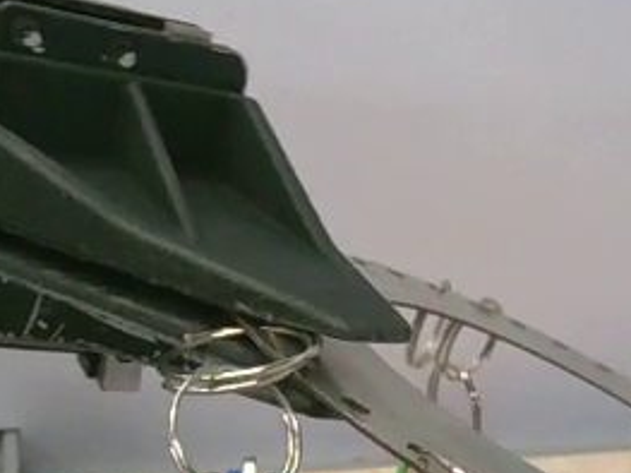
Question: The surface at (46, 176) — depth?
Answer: approx. 16.1 cm

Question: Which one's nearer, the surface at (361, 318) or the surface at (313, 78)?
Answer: the surface at (361, 318)

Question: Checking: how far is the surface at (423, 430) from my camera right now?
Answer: approx. 16.5 cm

